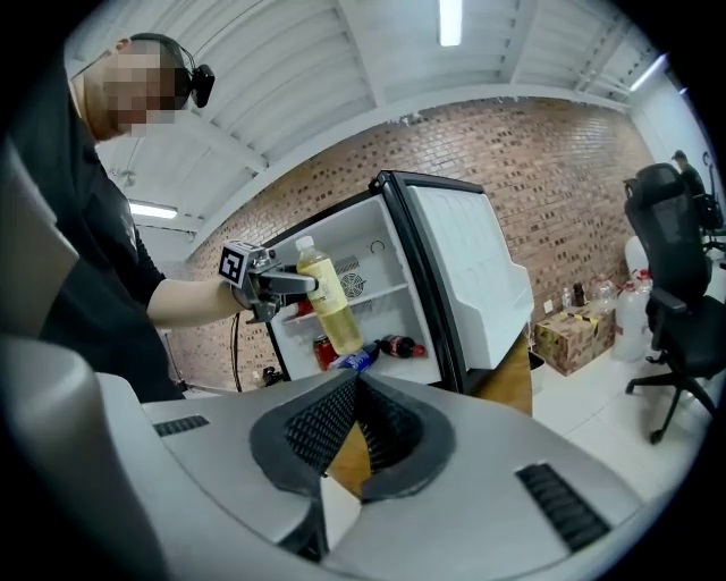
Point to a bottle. x=328, y=299
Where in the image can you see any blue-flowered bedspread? I can't tell, because I don't see any blue-flowered bedspread.
